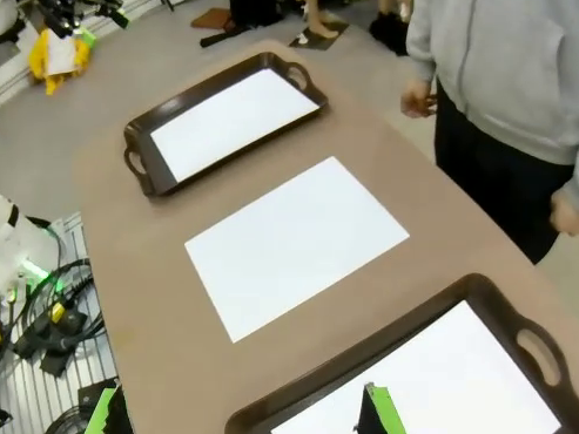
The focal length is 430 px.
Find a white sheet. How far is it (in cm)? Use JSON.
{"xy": [320, 226], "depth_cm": 63.8}
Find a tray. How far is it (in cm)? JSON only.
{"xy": [145, 160], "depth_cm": 85.6}
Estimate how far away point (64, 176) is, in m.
2.532
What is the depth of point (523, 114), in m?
0.537
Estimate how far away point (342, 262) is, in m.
0.596
